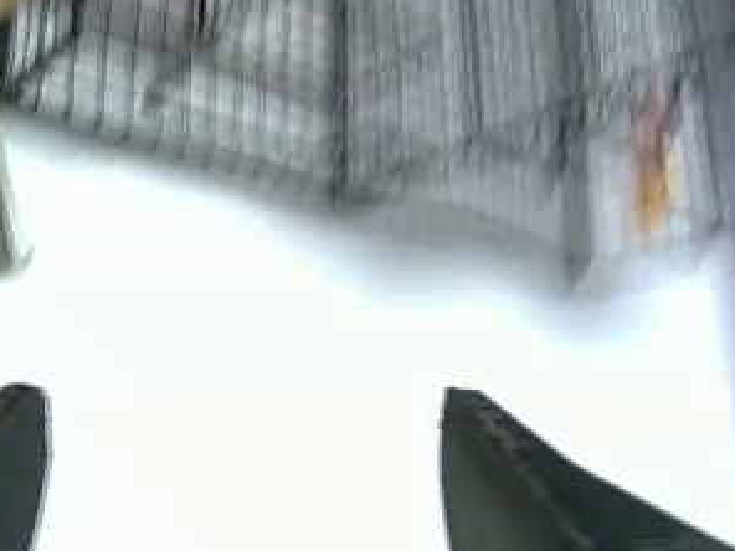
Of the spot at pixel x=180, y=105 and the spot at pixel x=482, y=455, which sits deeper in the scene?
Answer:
spot at pixel x=180, y=105
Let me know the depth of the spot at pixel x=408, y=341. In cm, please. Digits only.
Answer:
51.2
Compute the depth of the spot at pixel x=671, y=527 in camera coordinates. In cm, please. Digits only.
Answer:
9.1
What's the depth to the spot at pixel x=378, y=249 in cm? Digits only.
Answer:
51.1
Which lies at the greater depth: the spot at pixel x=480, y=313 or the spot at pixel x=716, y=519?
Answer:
spot at pixel x=716, y=519
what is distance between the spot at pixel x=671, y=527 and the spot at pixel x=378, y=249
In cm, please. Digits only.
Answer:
42.1
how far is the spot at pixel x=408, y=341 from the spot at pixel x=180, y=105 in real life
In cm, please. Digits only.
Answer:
17.1
